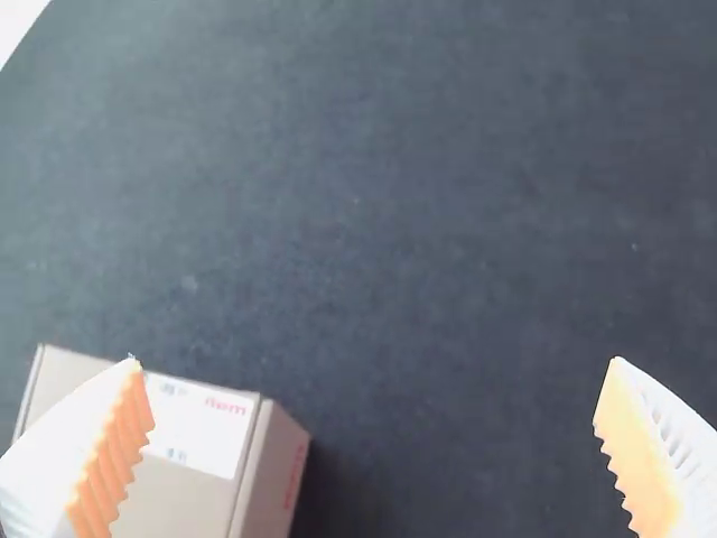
> How far does the point at [404, 183] lie from the point of view of this shot? [centimeters] A rough figure will do.
approximately 48 centimetres
> How far does the box at [192, 470] lie from the point of view of this shot? [centimeters] A rough figure will do.
approximately 31 centimetres
> How far does the point at [202, 317] lie from the point of view of this shot? [centimeters] A rough figure will do.
approximately 45 centimetres
